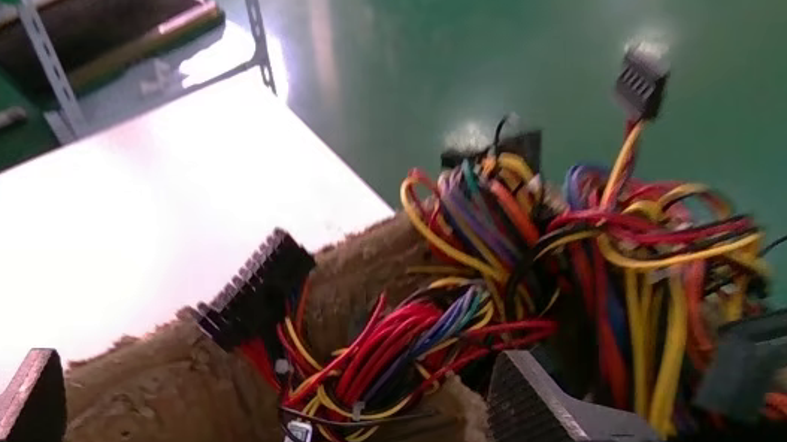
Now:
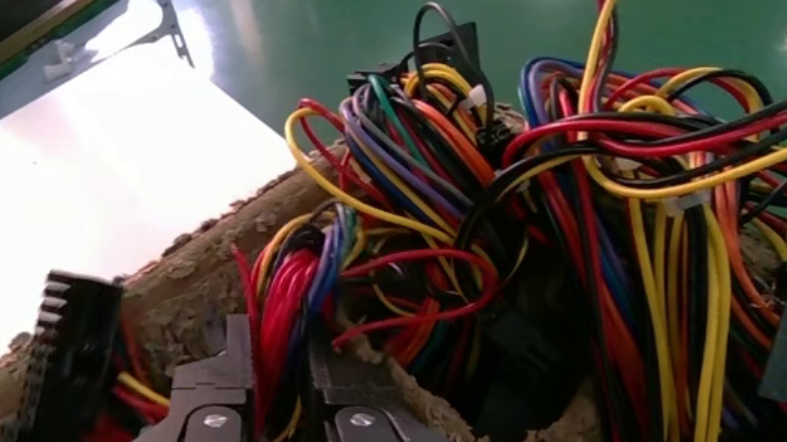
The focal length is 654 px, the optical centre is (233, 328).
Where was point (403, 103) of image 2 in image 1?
[483, 185]
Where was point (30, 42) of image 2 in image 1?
[129, 58]
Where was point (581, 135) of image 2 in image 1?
[599, 222]
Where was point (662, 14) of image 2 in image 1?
[740, 100]
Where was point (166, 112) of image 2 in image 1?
[257, 142]
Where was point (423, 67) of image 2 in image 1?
[499, 155]
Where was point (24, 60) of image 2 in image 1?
[122, 74]
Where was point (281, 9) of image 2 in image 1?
[365, 52]
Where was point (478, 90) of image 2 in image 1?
[536, 179]
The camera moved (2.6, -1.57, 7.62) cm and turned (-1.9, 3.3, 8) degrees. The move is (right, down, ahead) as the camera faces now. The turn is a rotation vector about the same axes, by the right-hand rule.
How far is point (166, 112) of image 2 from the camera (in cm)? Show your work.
In image 1: (257, 142)
Lens distortion: small
Corrected for the turn = (257, 142) rotated by (1.9, -3.3, -8) degrees = (192, 119)
Parallax in x = 192 - 166 = 26 px
Pixels from centre = 192 - 233 = -41 px
Depth = (focal length * move right - pixels from centre * move ahead) / parallax = (654 * 2.6 - (-41) * 7.62) / 26 = (1700.4 - (-312.42)) / 26 = 2012.82 / 26 = 77.4 cm
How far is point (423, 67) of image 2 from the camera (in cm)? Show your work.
In image 1: (499, 155)
Lens distortion: small
Corrected for the turn = (499, 155) rotated by (1.9, -3.3, -8) degrees = (431, 103)
Parallax in y = 103 - 67 = 36 px
Pixels from centre = 103 - 328 = -225 px
Depth = (focal length * move down - pixels from centre * move ahead) / parallax = (654 * (-1.57) - (-225) * 7.62) / 36 = (-1026.78 - (-1714.5)) / 36 = 687.72 / 36 = 19.1 cm
